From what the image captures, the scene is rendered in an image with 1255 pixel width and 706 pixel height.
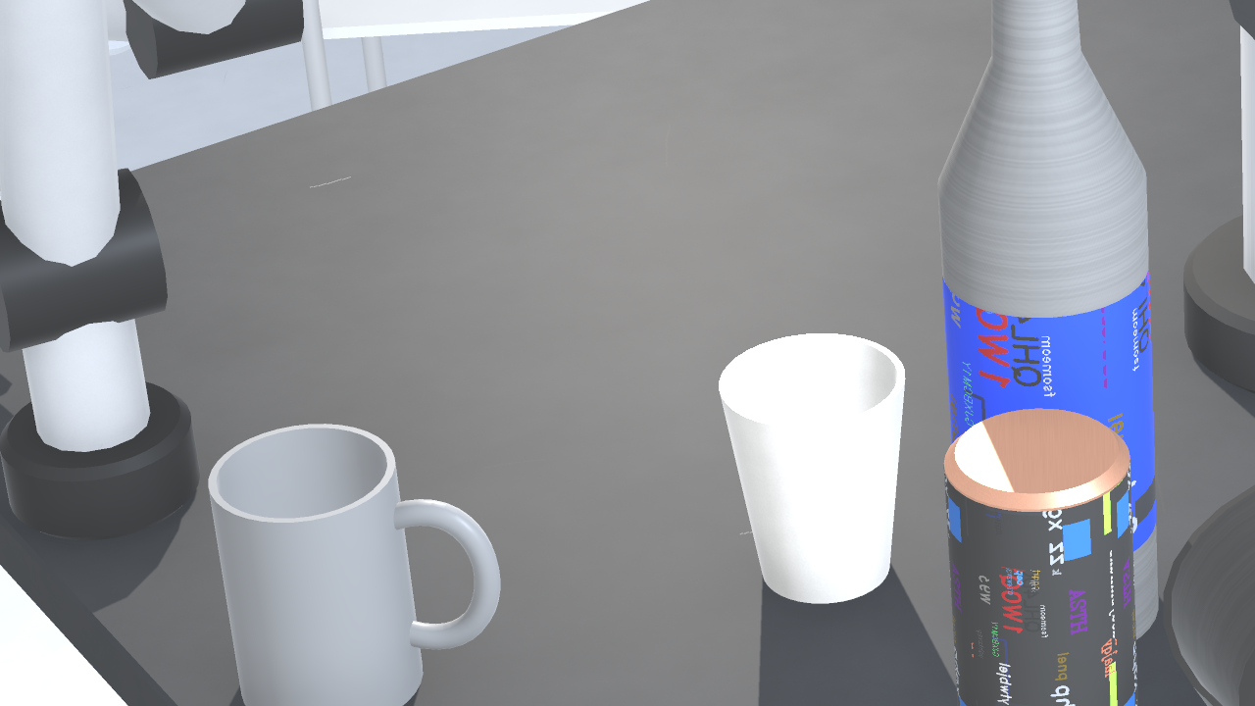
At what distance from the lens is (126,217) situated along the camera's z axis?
1.676 m

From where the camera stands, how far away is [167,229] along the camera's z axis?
6.417 feet

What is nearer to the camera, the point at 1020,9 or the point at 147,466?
the point at 1020,9

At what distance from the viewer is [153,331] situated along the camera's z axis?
1871mm

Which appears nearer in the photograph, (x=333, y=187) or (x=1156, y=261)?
(x=1156, y=261)

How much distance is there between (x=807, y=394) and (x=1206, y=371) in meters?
0.206

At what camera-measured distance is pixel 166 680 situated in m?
1.627

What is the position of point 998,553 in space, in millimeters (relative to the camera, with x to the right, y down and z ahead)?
(131, 71, 1473)

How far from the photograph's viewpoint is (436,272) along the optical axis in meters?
1.897

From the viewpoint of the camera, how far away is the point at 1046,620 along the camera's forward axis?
1481 mm

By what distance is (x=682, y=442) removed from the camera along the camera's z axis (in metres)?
1.748

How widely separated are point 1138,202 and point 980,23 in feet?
1.885

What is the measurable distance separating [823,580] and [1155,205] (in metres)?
0.349

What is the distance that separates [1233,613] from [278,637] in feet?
1.176

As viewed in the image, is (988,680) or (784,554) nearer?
(988,680)

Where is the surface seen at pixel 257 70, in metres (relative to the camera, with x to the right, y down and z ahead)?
(-0.319, -0.244, 3.608)

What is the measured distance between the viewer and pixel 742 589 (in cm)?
164.7
